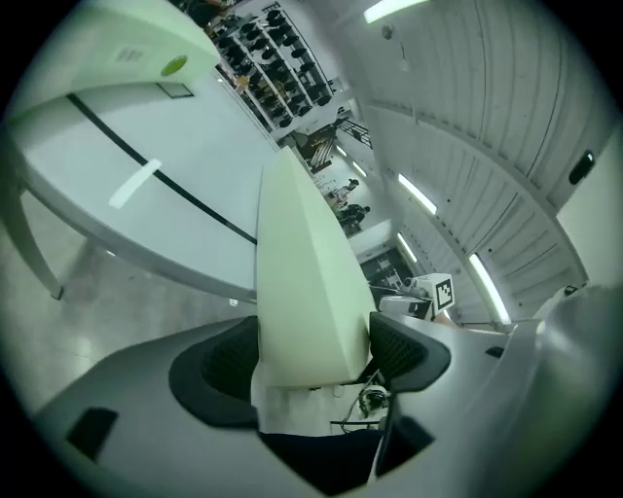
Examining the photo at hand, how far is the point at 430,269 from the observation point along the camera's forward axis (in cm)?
396.4

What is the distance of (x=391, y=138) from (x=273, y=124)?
2781 millimetres

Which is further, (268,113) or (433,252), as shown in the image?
(433,252)

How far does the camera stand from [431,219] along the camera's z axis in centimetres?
282.7

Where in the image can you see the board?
(307, 282)

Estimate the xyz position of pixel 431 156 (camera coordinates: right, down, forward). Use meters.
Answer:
(2.158, -1.614, 2.001)

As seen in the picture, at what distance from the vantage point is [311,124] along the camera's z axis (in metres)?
4.285

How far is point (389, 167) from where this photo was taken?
3.910 meters

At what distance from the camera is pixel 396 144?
9.367 feet

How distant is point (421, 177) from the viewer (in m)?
2.649

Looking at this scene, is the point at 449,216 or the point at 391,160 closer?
the point at 449,216

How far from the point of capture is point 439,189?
7.449ft

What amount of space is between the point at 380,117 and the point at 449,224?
295.8 centimetres

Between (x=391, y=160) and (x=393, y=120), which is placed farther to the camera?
(x=391, y=160)

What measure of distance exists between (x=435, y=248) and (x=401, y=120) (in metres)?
3.305

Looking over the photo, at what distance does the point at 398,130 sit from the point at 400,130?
0.242ft

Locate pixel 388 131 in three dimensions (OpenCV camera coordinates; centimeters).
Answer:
(183.3, -274.1, 281.3)

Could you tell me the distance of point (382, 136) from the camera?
3.209 metres
